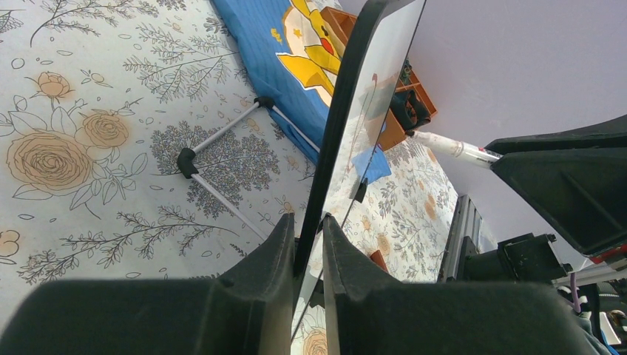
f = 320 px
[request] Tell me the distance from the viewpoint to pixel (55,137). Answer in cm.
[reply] 19.2 cm
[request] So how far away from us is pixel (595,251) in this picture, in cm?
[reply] 18.5 cm
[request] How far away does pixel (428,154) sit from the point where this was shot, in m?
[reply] 0.766 m
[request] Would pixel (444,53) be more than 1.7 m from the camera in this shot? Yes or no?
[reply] no
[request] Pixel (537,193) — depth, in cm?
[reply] 18.0 cm
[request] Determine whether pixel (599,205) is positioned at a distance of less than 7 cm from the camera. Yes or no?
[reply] no
